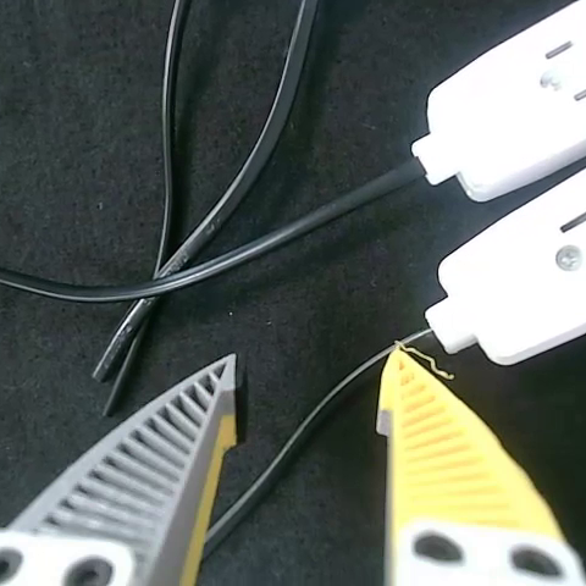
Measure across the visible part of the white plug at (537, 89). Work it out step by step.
Physical size ≈ 3.2 cm
Endpoints: (510, 40), (577, 160)
Size in pixels = √((577 - 510)² + (160 - 40)²) = 137 px
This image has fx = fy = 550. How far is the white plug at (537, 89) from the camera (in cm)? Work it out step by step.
Depth = focal length · physical size / size in pixels = 550 · 3.2 / 137 = 12.8 cm
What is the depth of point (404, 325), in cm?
14.5
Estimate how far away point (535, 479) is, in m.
0.133
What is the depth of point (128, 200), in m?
0.171
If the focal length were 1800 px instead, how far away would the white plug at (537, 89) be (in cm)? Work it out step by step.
Depth = focal length · physical size / size in pixels = 1800 · 3.2 / 137 = 42.0 cm
